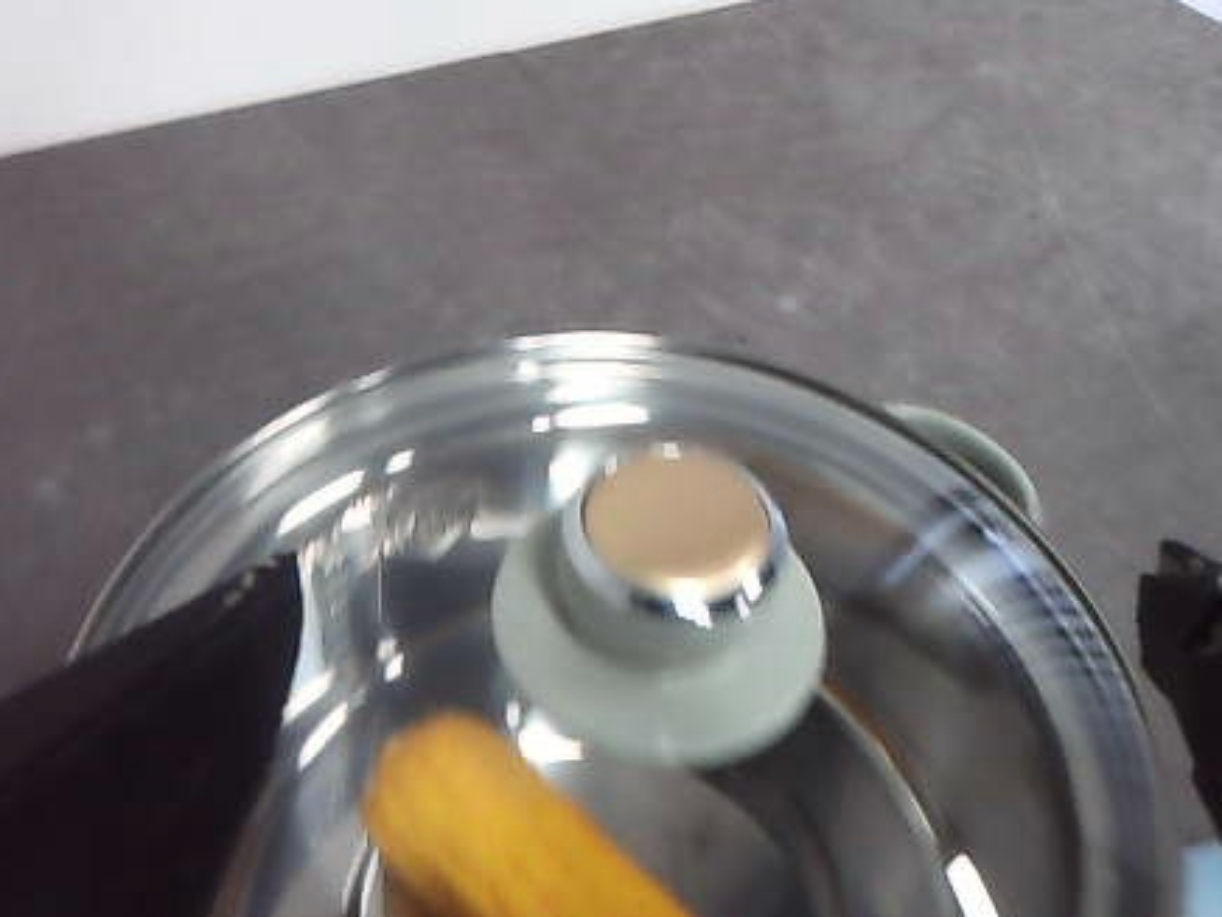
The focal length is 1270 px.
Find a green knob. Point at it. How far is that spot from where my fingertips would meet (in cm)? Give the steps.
Where the fingertips would meet: at (726, 589), depth: about 13.3 cm
Green knob: at (657, 567), depth: about 25.1 cm
Forward = object depth - fingertip depth = 25.1 - 13.3 = 11.8 cm
Right of the fingertips: about -1.4 cm
Down from the fingertips: about 2.0 cm
Distance = sqrt(forward^2 + right^2 + down^2) = sqrt(11.8^2 + (-1.4)^2 + 2.0^2) = 12.0 cm
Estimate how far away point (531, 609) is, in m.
0.27
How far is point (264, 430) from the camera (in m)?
0.34
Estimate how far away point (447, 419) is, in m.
0.36
